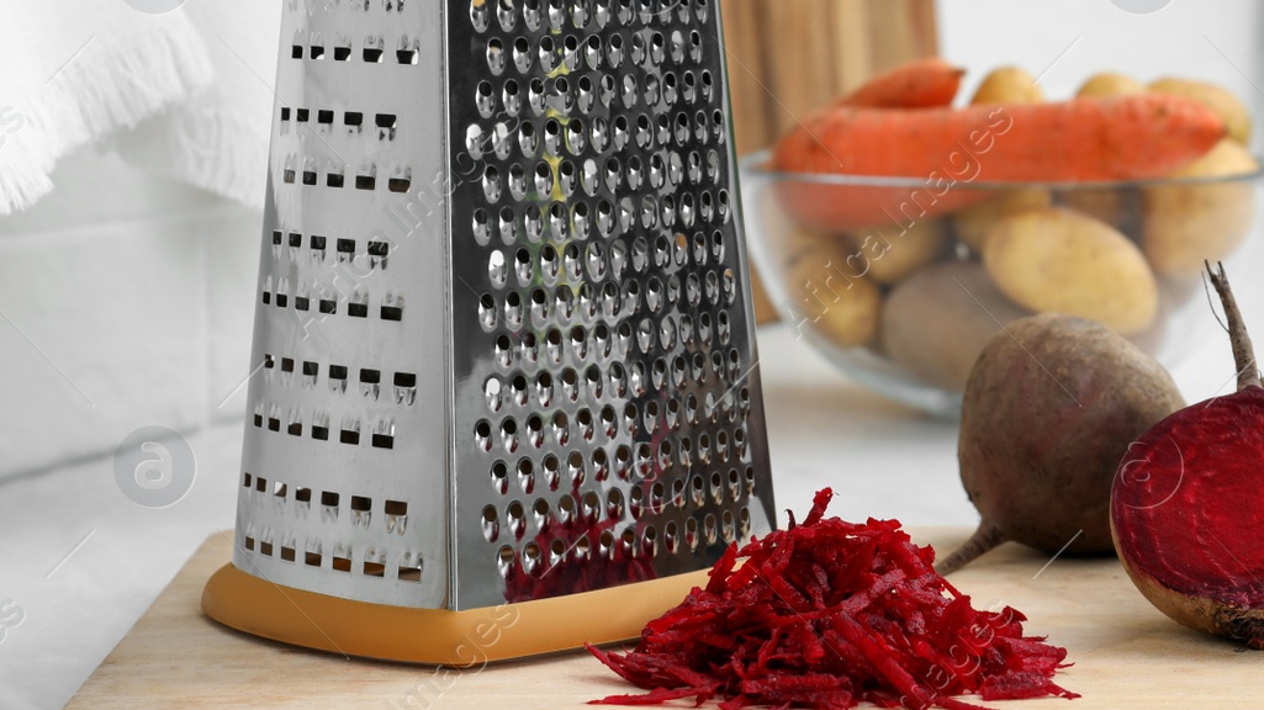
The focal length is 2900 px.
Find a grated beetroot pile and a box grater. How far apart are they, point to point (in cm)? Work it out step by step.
Grated beetroot pile: at (833, 629), depth: about 76.3 cm
Box grater: at (496, 228), depth: about 78.2 cm
Difference in the image plane: about 13.9 cm
Depth difference = 78.2 - 76.3 = 1.9 cm
Total distance = sqrt(difference in the image plane^2 + depth difference^2) = sqrt(13.9^2 + 1.9^2) = 14.0 cm
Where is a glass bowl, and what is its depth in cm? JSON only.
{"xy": [984, 263], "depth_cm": 104.3}
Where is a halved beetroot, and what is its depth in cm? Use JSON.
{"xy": [1253, 513], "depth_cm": 79.1}
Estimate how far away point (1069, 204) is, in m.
1.041
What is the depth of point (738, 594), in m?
0.776
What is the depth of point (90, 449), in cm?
104.6
